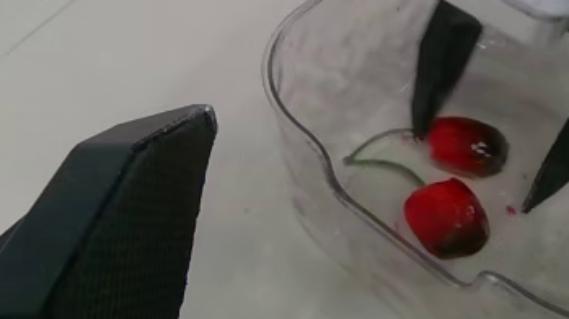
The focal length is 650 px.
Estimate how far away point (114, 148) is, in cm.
7.4
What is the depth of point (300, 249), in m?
0.232
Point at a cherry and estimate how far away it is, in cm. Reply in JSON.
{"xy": [445, 215], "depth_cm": 22.6}
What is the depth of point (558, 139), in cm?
22.9
